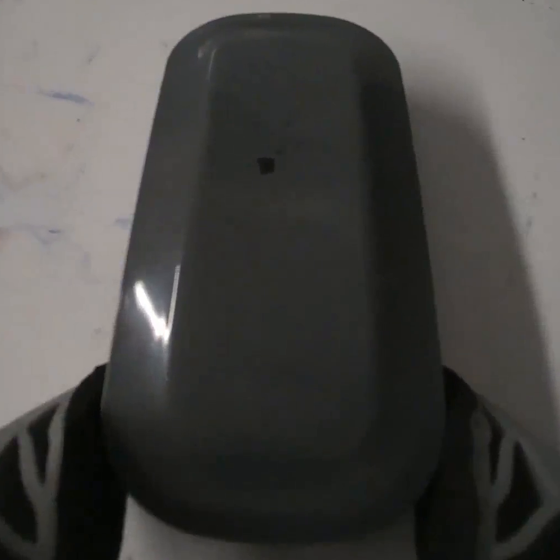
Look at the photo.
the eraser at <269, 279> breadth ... 6.0 cm
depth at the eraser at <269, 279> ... 9.6 cm
